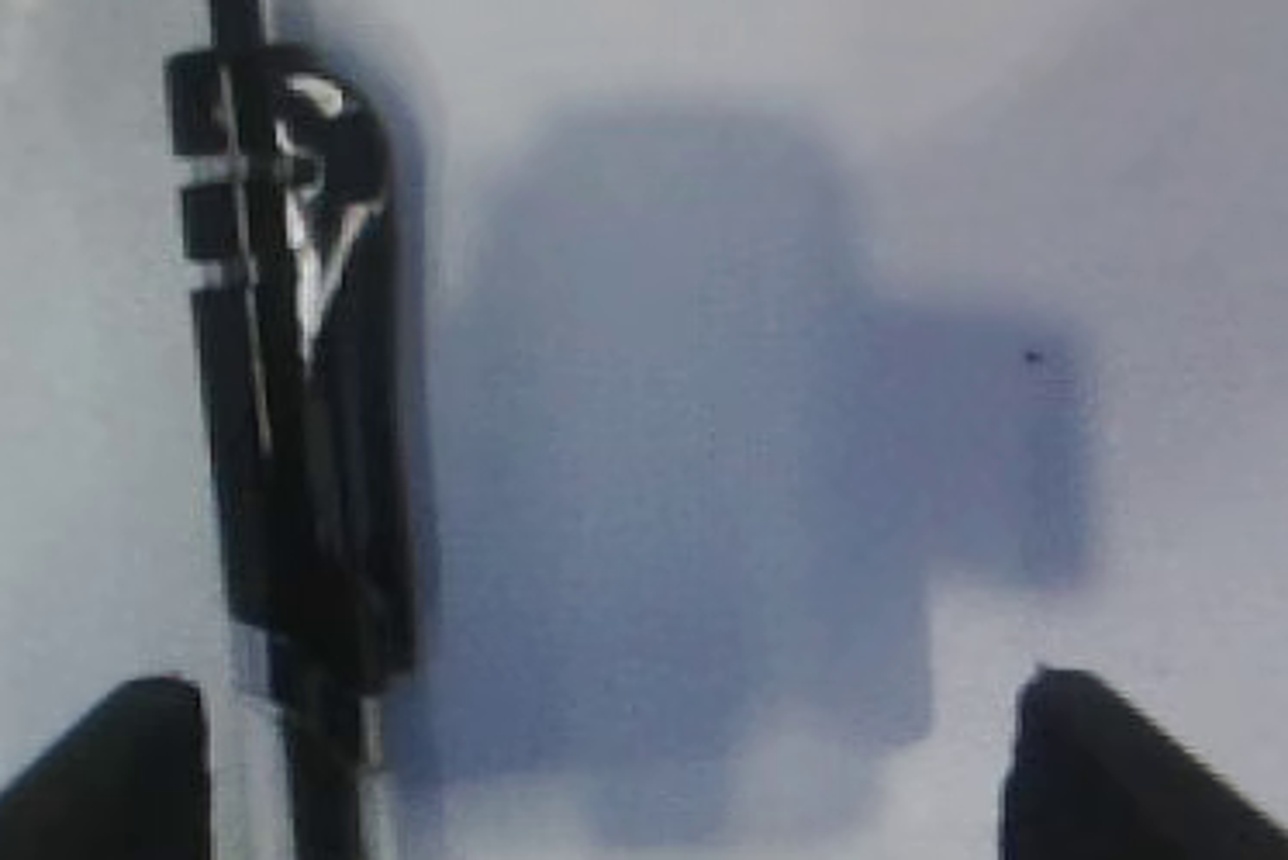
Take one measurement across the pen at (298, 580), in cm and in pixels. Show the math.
Actual size ≈ 1.4 cm
Opposite edges: (224, 589), (410, 569)
Apparent size = √((410 − 224)² + (589 − 569)²) = 187 px
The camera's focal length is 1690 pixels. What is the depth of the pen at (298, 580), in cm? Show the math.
Distance = focal length × actual size / apparent size = 1690 × 1.4 / 187 = 12.7 cm
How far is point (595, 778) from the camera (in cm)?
13.5
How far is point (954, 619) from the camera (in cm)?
13.5
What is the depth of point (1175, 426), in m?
0.13
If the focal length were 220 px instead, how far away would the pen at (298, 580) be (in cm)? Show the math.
Distance = focal length × actual size / apparent size = 220 × 1.4 / 187 = 1.6 cm
